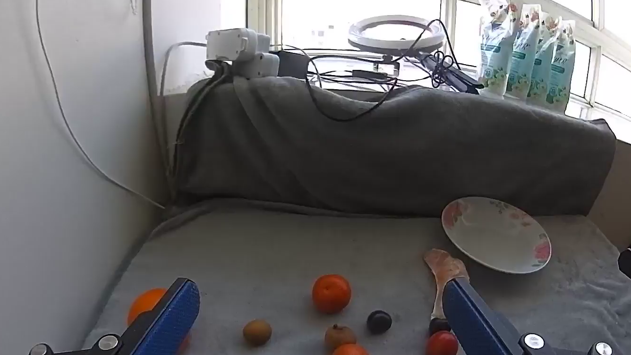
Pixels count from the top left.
Operator: If the flowered plate at x=493, y=232 slid sideways at a constant speed, which way, left or right, would get it out of the photo sooner?
A. left B. right
Robot: B
Operator: If the picture were rotated 270 degrees clockwise, would the small red tomato at x=440, y=345 appear below or above the large orange at x=330, y=294?
A. above B. below
Robot: A
Operator: Which side of the image centre is crowded by the small red tomato at x=440, y=345, right or left?
A. right B. left
Robot: A
